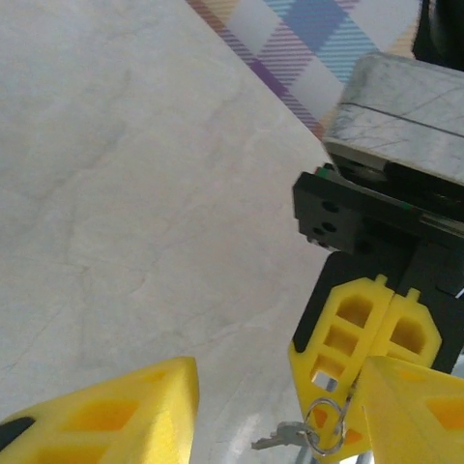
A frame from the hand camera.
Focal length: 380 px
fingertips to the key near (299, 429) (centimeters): 5.5
